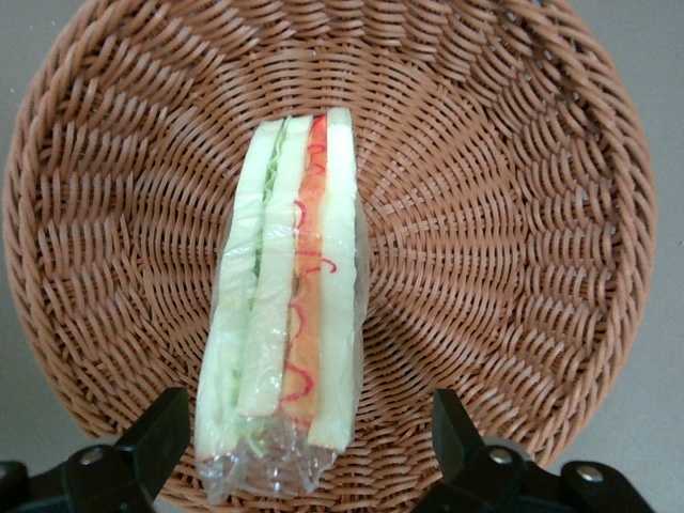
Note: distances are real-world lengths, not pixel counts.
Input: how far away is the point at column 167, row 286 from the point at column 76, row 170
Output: 75 mm
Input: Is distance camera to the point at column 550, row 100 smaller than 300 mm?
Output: yes
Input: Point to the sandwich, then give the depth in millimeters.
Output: column 288, row 300, 141 mm
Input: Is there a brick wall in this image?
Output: no
